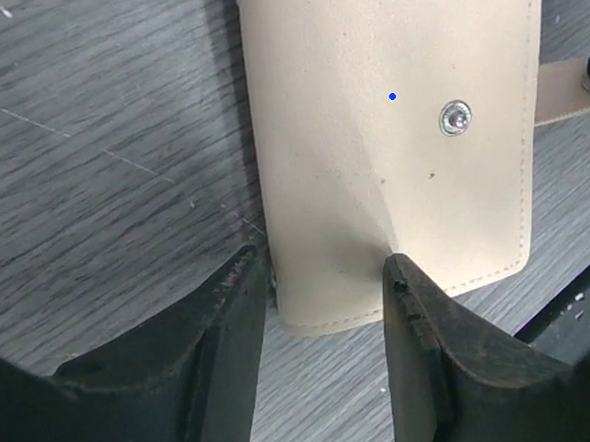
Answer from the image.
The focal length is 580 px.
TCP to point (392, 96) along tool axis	2 centimeters
